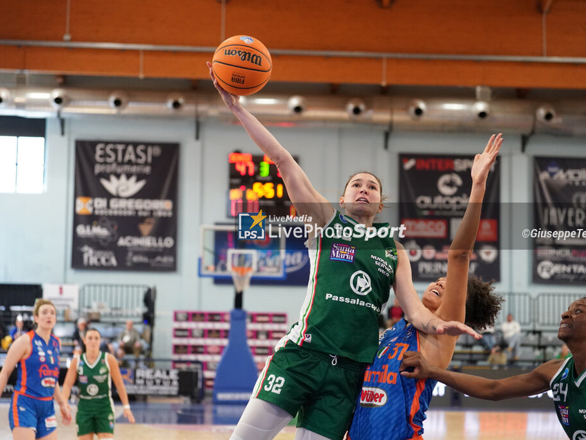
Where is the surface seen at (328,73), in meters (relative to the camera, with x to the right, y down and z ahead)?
(0.75, -3.09, 14.29)

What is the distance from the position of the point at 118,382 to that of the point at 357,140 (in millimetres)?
10918

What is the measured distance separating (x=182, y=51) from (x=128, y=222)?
4237 mm

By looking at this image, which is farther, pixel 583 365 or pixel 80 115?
pixel 80 115

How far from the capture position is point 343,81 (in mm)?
14282

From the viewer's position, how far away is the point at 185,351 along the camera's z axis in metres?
14.7

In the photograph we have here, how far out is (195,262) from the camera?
53.5 feet

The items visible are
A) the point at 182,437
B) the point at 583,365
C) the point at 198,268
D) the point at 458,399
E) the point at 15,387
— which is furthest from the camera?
the point at 198,268

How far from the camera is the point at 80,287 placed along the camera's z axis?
625 inches

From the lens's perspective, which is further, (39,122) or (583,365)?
(39,122)

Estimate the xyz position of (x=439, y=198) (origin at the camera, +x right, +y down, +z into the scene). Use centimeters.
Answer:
(347, -51, 1591)

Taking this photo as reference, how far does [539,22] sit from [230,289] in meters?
9.23

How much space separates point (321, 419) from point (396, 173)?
13.6m

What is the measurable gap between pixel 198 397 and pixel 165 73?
21.8ft

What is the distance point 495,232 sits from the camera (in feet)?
52.9

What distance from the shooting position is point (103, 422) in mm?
6603

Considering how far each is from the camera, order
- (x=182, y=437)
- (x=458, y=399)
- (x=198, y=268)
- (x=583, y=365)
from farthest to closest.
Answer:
(x=198, y=268) > (x=458, y=399) > (x=182, y=437) > (x=583, y=365)

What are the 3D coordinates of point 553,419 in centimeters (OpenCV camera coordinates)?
(424, 325, 1098)

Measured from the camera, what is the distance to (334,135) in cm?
1670

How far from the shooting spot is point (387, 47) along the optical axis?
1442 centimetres

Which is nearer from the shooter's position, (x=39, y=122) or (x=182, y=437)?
(x=182, y=437)

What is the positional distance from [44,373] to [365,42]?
1041 centimetres

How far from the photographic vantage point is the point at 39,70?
14148 mm
